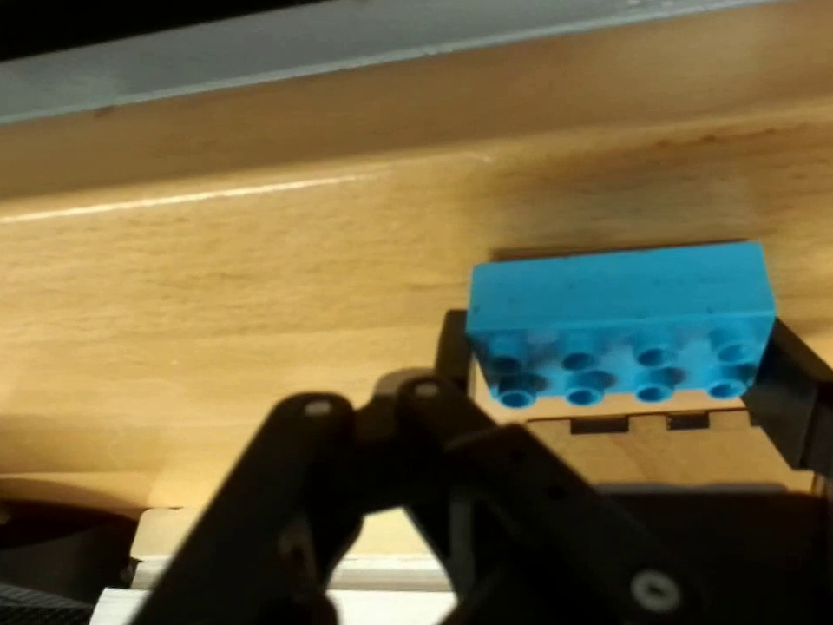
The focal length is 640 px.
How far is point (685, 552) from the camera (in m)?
0.083
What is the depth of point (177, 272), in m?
0.179
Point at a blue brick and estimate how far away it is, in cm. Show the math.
Position in the image: (642, 324)
Edge pixels: (470, 341), (774, 316)
Apparent size = √((774 - 470)² + (341 - 316)²) = 305 px
Physical size ≈ 6.6 cm
Depth = focal length × physical size / apparent size = 640 × 6.6 / 305 = 13.8 cm
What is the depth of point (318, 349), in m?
0.207
